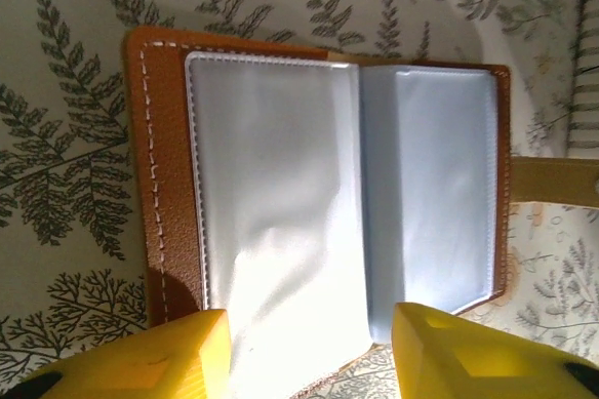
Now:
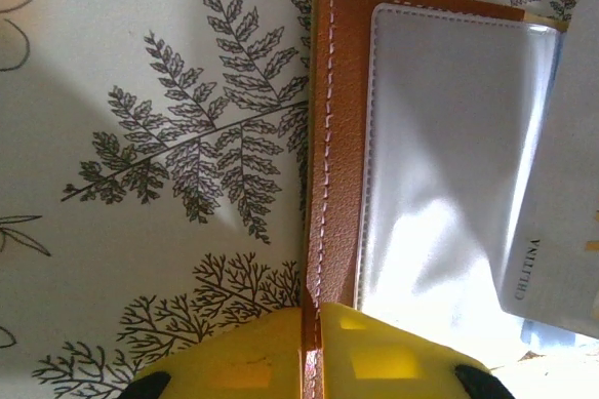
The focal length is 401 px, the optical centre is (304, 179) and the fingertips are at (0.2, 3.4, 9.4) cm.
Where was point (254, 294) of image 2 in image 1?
[112, 306]
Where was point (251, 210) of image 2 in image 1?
[104, 231]
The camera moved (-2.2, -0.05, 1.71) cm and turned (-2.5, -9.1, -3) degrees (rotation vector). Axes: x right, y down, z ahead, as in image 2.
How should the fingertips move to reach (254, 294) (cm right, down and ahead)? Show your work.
Same point in image 1: (112, 306)
Lens distortion: small
Without the rotation = (112, 306) rotated by (2.5, 9.1, 3) degrees = (182, 272)
Disparity in x = 182 - 254 = -72 px
Pixels from centre = 182 - 304 = -122 px
Depth = (focal length * move right - pixels from centre * move ahead) / disparity = (401 * (-2.2) - (-122) * 1.71) / (-72) = (-882.2 - (-208.62)) / (-72) = -673.58 / (-72) = 9.4 cm
Right of the camera = (x - centre x) * depth / focal length = (254 - 304) * 9.4 / 401 = -1.2 cm
Down from the camera = (y - centre y) * depth / focal length = (294 - 179) * 9.4 / 401 = 2.7 cm
From the fingertips = (right, down, depth) - fingertips = (-1.2, 2.7, 9.4) - (0.2, 3.4, 9.4) = (-1.4, -0.7, 0.0) cm
Would the fingertips close on that exact spot? yes
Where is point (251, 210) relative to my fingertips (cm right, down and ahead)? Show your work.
Same point in image 1: (104, 231)
Lens distortion: small
Without the rotation = (104, 231) rotated by (2.5, 9.1, 3) degrees = (177, 202)
Disparity in x = 177 - 251 = -74 px
Pixels from centre = 177 - 304 = -127 px
Depth = (focal length * move right - pixels from centre * move ahead) / disparity = (401 * (-2.2) - (-127) * 1.71) / (-74) = (-882.2 - (-217.17)) / (-74) = -665.03 / (-74) = 9.0 cm
Right of the camera = (x - centre x) * depth / focal length = (251 - 304) * 9.0 / 401 = -1.2 cm
Down from the camera = (y - centre y) * depth / focal length = (210 - 179) * 9.0 / 401 = 0.7 cm
From the fingertips = (right, down, depth) - fingertips = (-1.2, 0.7, 9.0) - (0.2, 3.4, 9.4) = (-1.4, -2.7, -0.4) cm
Would the fingertips close on that exact spot? no
